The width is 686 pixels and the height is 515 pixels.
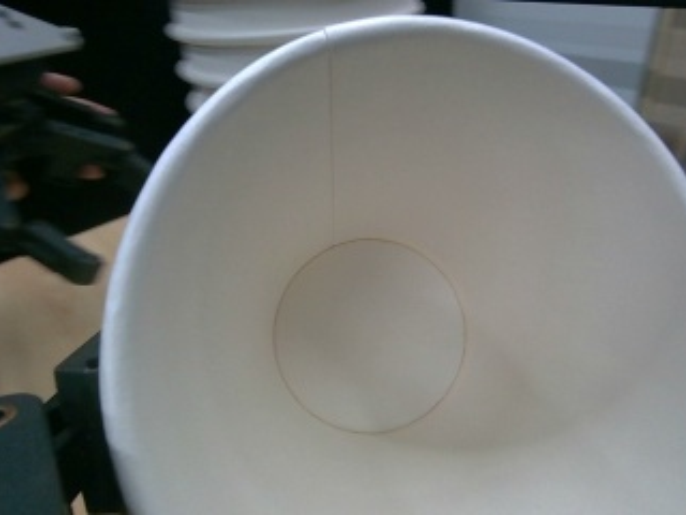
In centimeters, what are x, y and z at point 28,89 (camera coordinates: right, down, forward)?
(-17.7, -9.6, 27.9)

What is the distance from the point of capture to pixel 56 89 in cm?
31.1

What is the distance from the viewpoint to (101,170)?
1.054 ft

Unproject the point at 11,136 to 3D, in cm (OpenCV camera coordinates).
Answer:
(-18.5, -6.8, 27.6)

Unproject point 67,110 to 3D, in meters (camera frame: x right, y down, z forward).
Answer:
(-0.175, -0.094, 0.313)

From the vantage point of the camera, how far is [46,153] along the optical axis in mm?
296

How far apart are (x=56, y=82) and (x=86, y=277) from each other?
14.0cm

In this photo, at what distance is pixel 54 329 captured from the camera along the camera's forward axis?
41.1cm

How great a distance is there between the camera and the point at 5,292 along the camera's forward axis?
0.466 meters

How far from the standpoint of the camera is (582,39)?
1.343 m

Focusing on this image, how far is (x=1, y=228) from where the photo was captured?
0.817 ft

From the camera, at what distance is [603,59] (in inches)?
51.50

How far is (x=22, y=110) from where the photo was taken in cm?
28.3
